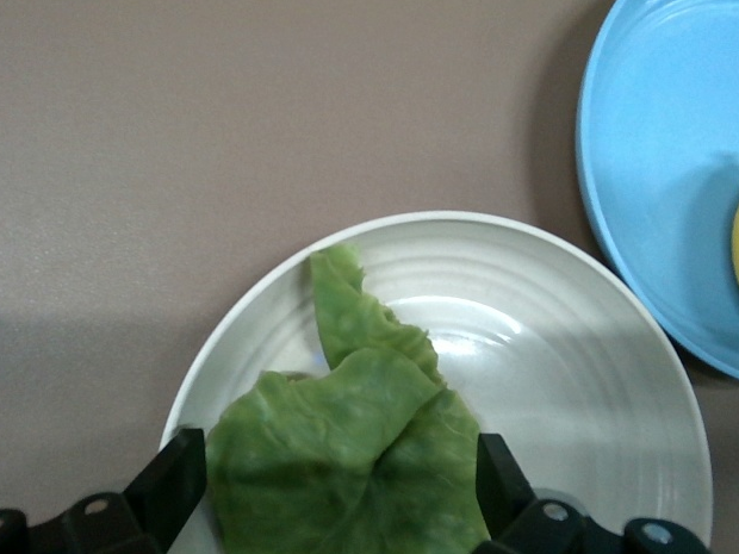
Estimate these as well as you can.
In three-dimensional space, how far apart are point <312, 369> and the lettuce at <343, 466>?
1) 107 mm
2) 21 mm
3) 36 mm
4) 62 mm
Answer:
3
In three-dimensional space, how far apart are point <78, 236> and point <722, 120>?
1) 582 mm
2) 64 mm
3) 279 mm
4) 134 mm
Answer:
3
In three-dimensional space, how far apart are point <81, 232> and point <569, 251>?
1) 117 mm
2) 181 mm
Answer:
2
